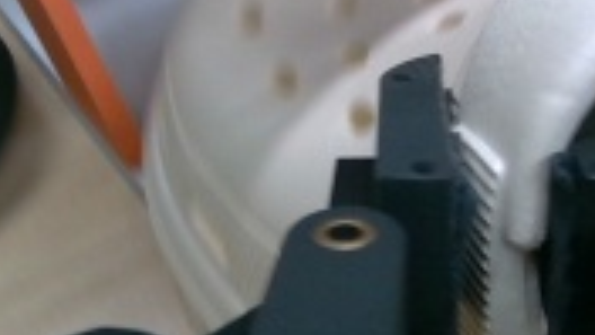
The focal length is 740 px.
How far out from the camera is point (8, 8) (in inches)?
10.00

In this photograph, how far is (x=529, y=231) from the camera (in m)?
0.086

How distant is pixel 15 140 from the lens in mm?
240

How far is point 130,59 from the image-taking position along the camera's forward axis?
24.5 cm

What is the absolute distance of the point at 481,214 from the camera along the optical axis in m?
0.089

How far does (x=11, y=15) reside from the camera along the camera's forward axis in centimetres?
25.2

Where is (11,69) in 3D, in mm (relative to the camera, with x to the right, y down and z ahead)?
(-83, -30, 231)

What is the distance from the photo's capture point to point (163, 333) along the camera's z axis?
0.676 feet

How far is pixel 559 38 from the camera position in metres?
0.087

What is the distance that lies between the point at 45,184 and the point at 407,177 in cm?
17.3

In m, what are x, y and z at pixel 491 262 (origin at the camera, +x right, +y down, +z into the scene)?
(0.024, 0.012, 0.089)

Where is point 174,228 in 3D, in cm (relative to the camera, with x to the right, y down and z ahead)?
(-3.3, 1.6, 21.0)

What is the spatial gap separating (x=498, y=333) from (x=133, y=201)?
15.5cm

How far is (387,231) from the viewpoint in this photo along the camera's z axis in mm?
75
